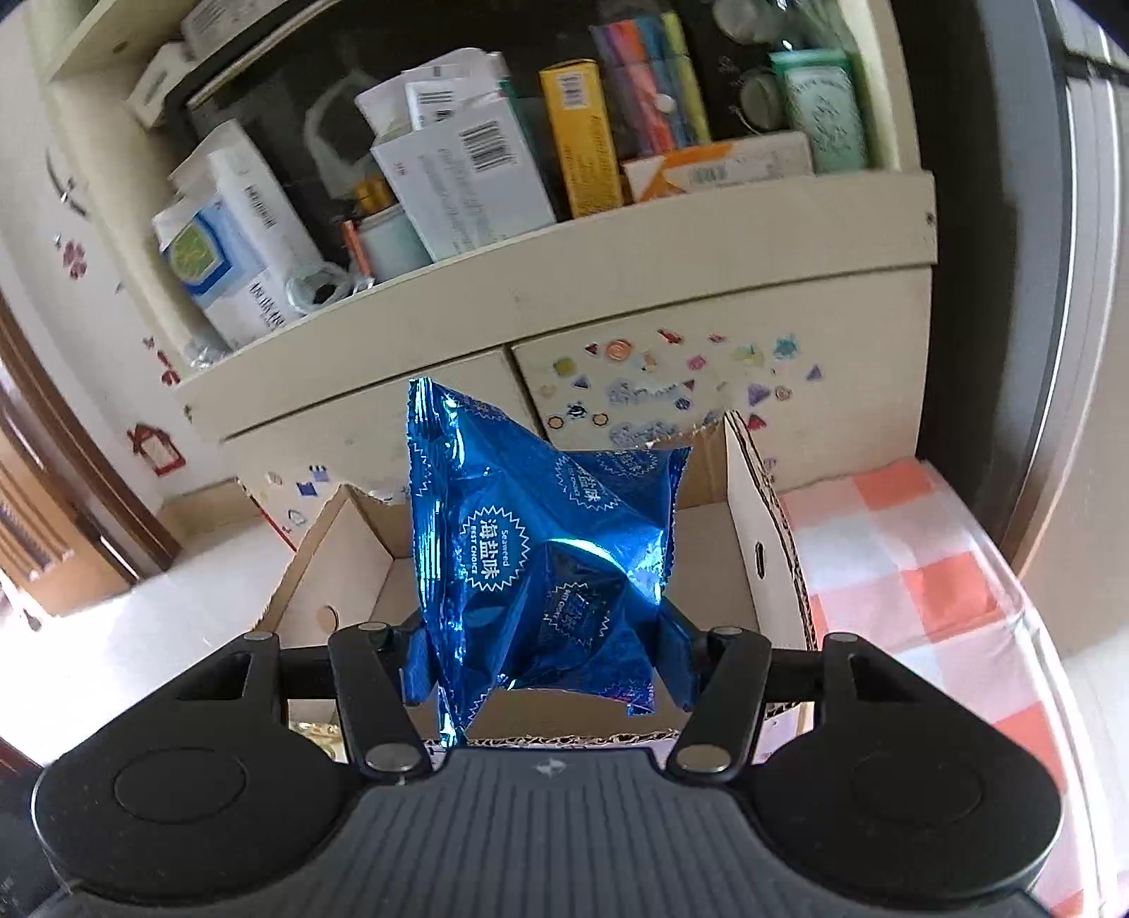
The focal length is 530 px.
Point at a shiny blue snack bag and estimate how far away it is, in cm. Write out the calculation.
Location: (536, 551)
Endpoints: (414, 561), (673, 563)
Size in pixels = √((673 − 414)² + (563 − 561)²) = 259 px
Actual size ≈ 6.2 cm
Depth = focal length × actual size ÷ size in pixels = 530 × 6.2 ÷ 259 = 12.7 cm
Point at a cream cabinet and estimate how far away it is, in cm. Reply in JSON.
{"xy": [635, 296], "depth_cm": 27.0}
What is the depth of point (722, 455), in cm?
32.5
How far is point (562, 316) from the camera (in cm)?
28.1
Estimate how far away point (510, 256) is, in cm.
26.1
